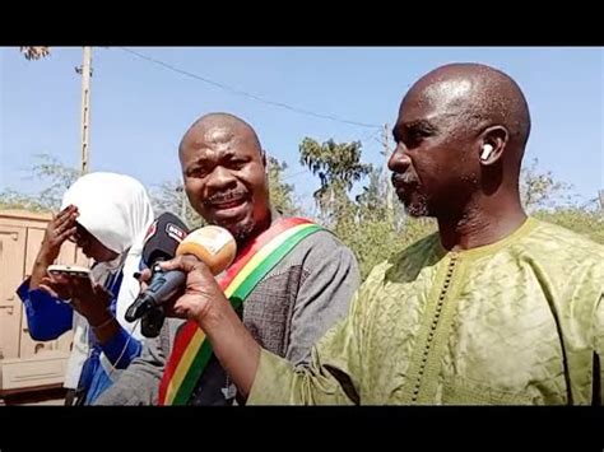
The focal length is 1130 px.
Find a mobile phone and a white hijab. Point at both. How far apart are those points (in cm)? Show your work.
Mobile phone: at (69, 270), depth: about 272.7 cm
White hijab: at (117, 233), depth: about 296.5 cm
Offset in the image plane: about 11.8 cm
Depth offset = 296.5 - 272.7 = 23.8 cm
Distance = sqrt(offset in the image plane^2 + depth offset^2) = sqrt(11.8^2 + 23.8^2) = 26.6 cm
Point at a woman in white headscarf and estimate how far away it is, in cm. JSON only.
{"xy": [107, 287], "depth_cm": 291.2}
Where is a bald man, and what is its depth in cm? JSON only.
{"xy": [272, 299], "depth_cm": 256.2}
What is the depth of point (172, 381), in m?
2.598
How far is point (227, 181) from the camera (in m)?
2.611
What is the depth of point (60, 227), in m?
2.954
